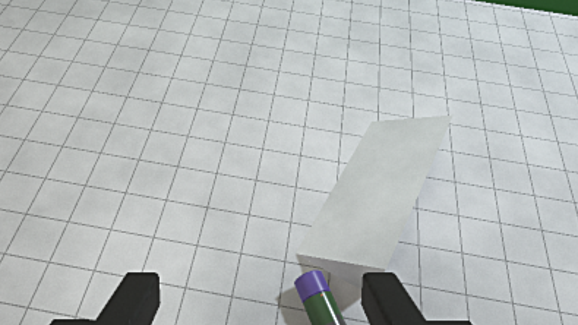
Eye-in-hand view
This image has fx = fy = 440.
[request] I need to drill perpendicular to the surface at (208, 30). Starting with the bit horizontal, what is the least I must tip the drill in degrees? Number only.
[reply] 90
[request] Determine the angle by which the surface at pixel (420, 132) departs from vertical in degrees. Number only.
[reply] 53
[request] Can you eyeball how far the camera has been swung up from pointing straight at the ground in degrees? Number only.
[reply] 37
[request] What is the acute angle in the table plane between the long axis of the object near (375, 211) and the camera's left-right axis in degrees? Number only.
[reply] 62
